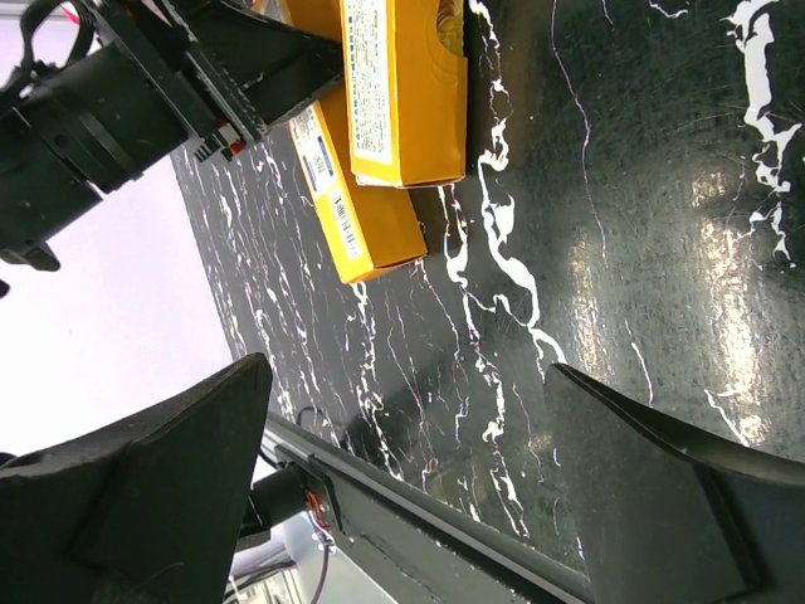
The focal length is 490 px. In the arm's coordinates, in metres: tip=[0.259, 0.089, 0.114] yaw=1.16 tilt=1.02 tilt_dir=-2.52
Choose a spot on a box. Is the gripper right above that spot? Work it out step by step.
Box: at (406, 82)
Where the gripper would land: (608, 292)
Error right in the picture: about -0.085 m
Error up in the picture: about 0.081 m
Picture right, in the arm's axes = (cos(yaw), sin(yaw)) = (cos(1.16), sin(1.16)) = (0.399, 0.917)
Picture up, in the arm's axes = (-sin(yaw), cos(yaw)) = (-0.917, 0.399)
Move = error right * picture right + error up * picture up = -0.085 * (0.399, 0.917) + 0.081 * (-0.917, 0.399) = (-0.108, -0.046) m
New position = tip + move = (0.259, 0.089) + (-0.108, -0.046) = (0.151, 0.043) m
Length of the move = sqrt((-0.108)^2 + (-0.046)^2) = 0.117 m
Lined up (within 0.02 m)? 0.117 >= 0.02, so no
